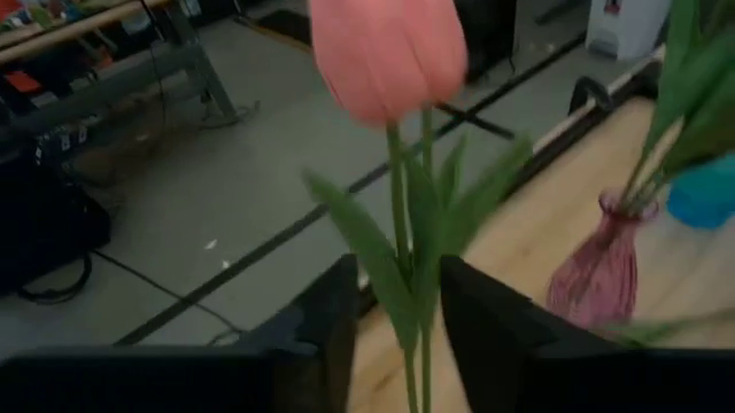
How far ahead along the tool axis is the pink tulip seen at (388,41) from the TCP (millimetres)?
16 millimetres
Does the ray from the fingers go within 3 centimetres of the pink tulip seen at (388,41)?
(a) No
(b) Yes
(a) No
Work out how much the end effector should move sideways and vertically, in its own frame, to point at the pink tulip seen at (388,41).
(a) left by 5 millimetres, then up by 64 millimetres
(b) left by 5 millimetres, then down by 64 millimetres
(a) left by 5 millimetres, then up by 64 millimetres
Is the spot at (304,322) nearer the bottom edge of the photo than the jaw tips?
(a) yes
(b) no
(a) yes
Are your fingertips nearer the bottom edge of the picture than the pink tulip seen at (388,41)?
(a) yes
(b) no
(a) yes
